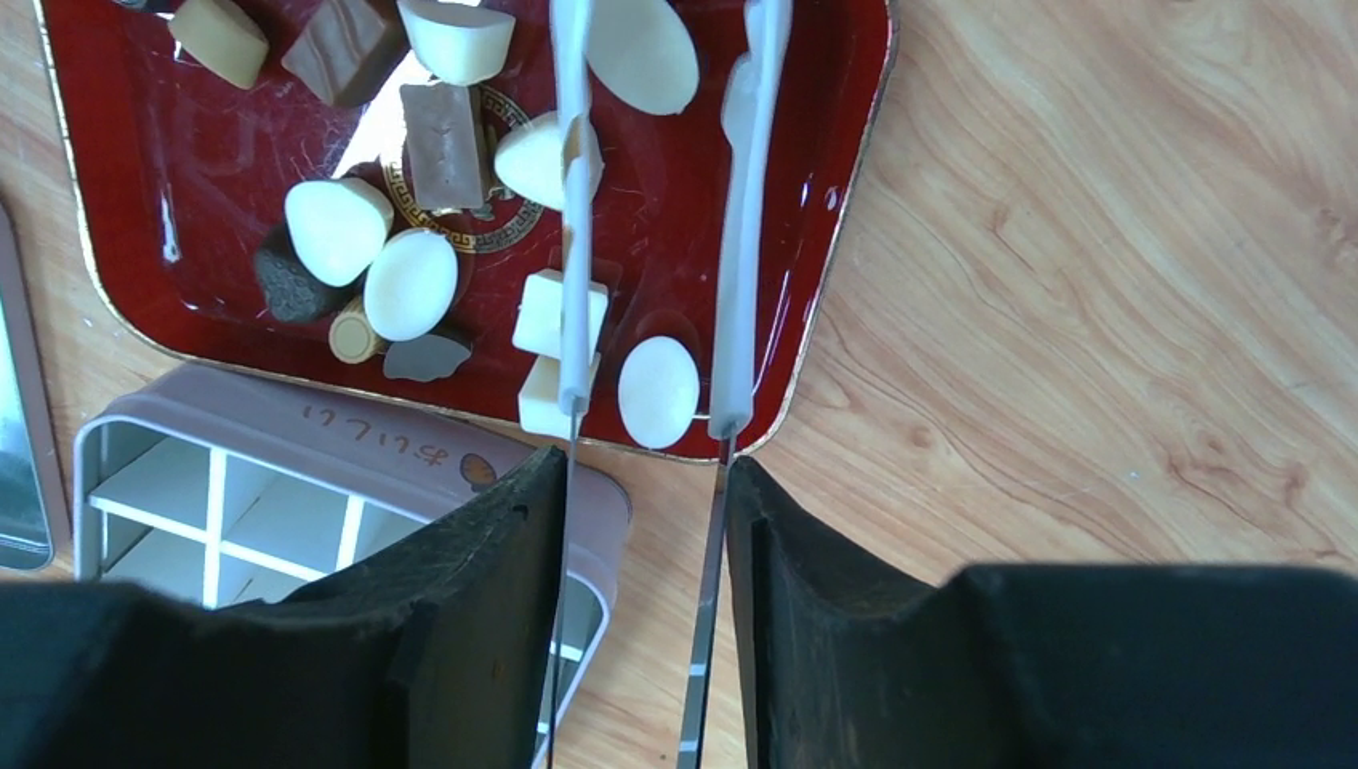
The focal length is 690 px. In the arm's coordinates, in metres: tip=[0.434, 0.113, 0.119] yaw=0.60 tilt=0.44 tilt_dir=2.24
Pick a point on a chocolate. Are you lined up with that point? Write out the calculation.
Chocolate: pixel (412, 284)
Spot straight below the gripper: (667, 309)
Error right in the image: about -0.083 m
Error up in the image: about 0.013 m
Image right, in the arm's axes = (cos(yaw), sin(yaw)) = (cos(0.60), sin(0.60)) = (0.825, 0.565)
Image up, in the arm's axes = (-sin(yaw), cos(yaw)) = (-0.565, 0.825)
Move = error right * image right + error up * image up = -0.083 * (0.825, 0.565) + 0.013 * (-0.565, 0.825) = (-0.076, -0.036) m
Goal = tip + move = (0.434, 0.113) + (-0.076, -0.036) = (0.358, 0.077) m
Distance to move = sqrt((-0.076)^2 + (-0.036)^2) = 0.084 m
Lined up (within 0.02 m)? 0.084 >= 0.02, so no
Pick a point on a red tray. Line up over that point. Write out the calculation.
Red tray: pixel (823, 193)
Spot straight below the gripper: (667, 309)
Error right in the image: about 0.050 m
Error up in the image: about 0.041 m
Image right, in the arm's axes = (cos(yaw), sin(yaw)) = (cos(0.60), sin(0.60)) = (0.825, 0.565)
Image up, in the arm's axes = (-sin(yaw), cos(yaw)) = (-0.565, 0.825)
Move = error right * image right + error up * image up = 0.050 * (0.825, 0.565) + 0.041 * (-0.565, 0.825) = (0.018, 0.062) m
Goal = tip + move = (0.434, 0.113) + (0.018, 0.062) = (0.452, 0.175) m
Distance to move = sqrt(0.018^2 + 0.062^2) = 0.065 m
Already lined up (within 0.02 m)? 0.065 >= 0.02, so no
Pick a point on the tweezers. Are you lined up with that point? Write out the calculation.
Tweezers: pixel (742, 241)
Spot straight below the gripper: (667, 309)
Error right in the image: about 0.021 m
Error up in the image: about 0.043 m
Image right, in the arm's axes = (cos(yaw), sin(yaw)) = (cos(0.60), sin(0.60)) = (0.825, 0.565)
Image up, in the arm's axes = (-sin(yaw), cos(yaw)) = (-0.565, 0.825)
Move = error right * image right + error up * image up = 0.021 * (0.825, 0.565) + 0.043 * (-0.565, 0.825) = (-0.007, 0.047) m
Goal = tip + move = (0.434, 0.113) + (-0.007, 0.047) = (0.427, 0.160) m
Distance to move = sqrt((-0.007)^2 + 0.047^2) = 0.048 m
Lined up (within 0.02 m)? 0.048 >= 0.02, so no
